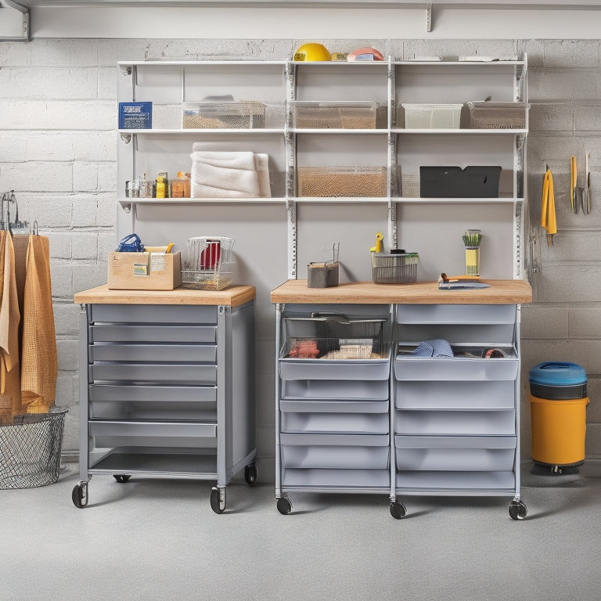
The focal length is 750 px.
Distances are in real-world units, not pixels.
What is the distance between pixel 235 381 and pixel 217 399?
0.23 meters

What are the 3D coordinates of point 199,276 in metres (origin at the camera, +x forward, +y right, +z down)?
(3.84, -0.52, -0.12)

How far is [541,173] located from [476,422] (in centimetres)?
152

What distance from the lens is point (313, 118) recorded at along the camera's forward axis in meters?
3.99

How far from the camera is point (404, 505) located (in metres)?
3.63

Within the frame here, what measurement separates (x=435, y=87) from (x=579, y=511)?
7.66 feet

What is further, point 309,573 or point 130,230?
point 130,230

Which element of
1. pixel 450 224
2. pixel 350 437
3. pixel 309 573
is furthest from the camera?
pixel 450 224

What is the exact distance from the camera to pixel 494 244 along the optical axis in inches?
164

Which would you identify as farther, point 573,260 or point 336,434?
point 573,260

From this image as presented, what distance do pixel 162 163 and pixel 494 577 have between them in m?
2.76

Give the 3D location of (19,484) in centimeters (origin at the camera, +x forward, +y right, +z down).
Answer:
(397, -149, 98)

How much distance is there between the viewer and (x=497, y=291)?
3520 millimetres

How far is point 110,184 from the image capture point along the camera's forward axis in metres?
4.28

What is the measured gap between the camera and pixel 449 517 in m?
3.52

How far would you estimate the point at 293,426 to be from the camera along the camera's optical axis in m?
3.61

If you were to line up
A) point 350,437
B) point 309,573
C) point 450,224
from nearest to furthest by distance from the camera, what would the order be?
point 309,573
point 350,437
point 450,224

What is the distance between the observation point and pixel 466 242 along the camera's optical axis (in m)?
4.07

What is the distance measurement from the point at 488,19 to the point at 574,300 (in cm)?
164

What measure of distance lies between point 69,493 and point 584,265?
120 inches

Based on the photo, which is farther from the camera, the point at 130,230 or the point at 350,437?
the point at 130,230

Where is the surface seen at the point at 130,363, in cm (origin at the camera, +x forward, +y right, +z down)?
(366, -83, 31)

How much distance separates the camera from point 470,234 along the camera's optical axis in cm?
405
